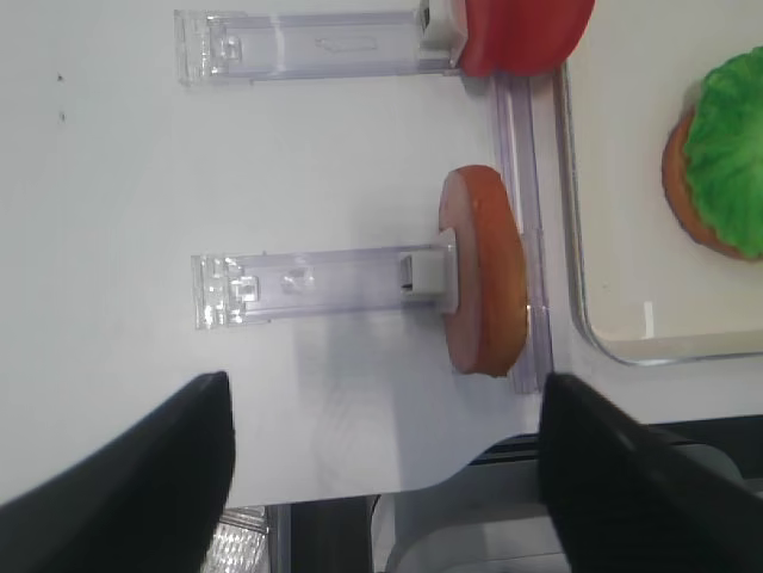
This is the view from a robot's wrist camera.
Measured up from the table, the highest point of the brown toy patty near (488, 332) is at 4 inches.
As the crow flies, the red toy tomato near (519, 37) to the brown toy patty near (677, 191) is 5 inches.
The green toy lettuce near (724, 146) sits 12 inches from the camera.
